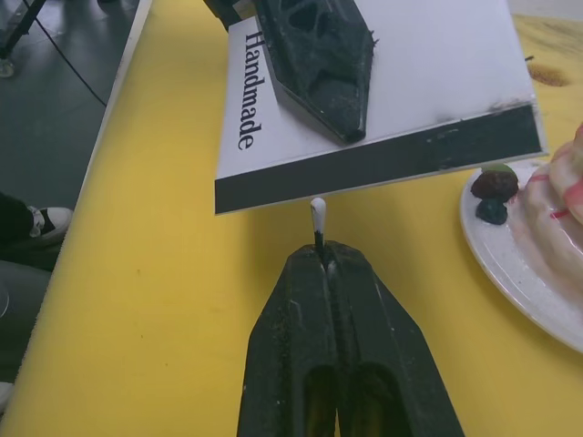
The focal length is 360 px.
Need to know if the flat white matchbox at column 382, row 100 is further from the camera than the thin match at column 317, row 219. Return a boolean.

False

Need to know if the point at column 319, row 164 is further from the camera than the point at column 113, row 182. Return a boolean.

False

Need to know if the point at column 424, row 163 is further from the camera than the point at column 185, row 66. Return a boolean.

False

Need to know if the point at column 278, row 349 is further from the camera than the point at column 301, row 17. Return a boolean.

False

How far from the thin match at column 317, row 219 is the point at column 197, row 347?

2.5 inches

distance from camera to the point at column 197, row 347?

5.1 inches

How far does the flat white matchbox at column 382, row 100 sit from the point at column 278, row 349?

2.8 inches

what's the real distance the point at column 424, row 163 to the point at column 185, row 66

8.2 inches

